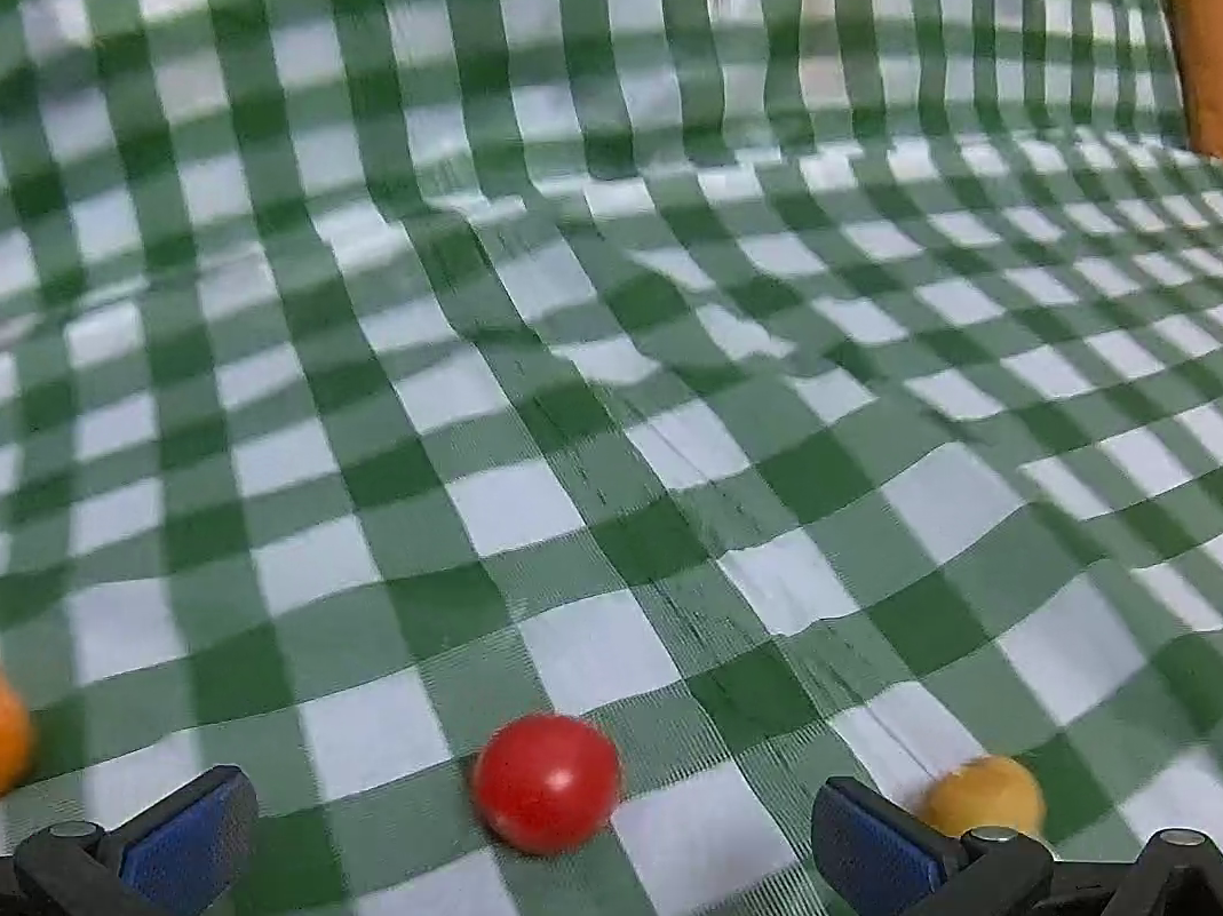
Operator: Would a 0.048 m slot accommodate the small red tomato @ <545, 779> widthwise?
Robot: Yes
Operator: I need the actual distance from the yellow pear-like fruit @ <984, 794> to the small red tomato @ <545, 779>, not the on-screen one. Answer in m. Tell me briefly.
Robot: Straight line: 0.091 m.
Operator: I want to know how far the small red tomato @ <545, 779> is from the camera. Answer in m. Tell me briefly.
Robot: It's about 0.168 m away.
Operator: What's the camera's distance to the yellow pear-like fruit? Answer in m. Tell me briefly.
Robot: I'd estimate 0.155 m.
